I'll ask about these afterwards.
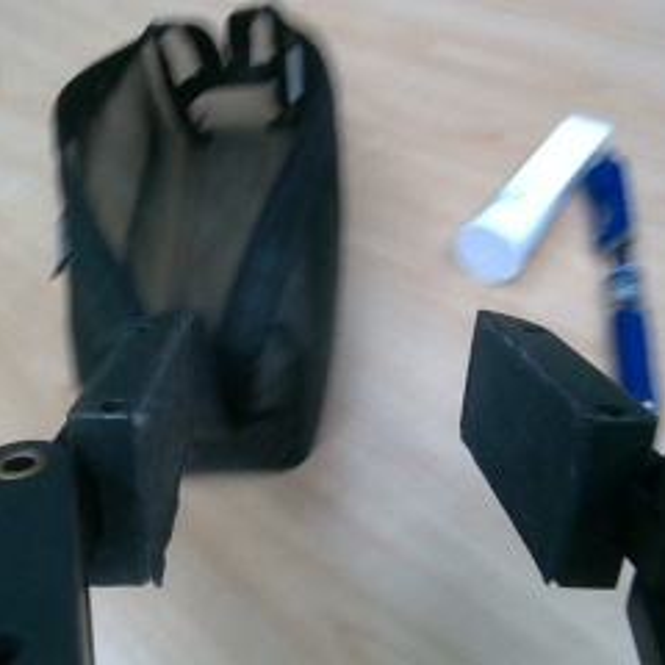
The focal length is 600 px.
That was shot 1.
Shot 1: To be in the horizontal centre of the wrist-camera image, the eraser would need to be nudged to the left.
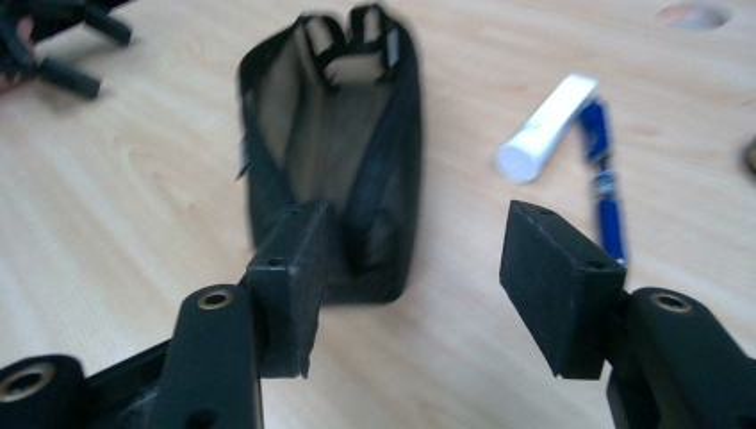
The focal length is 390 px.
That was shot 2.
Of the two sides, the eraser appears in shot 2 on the right.
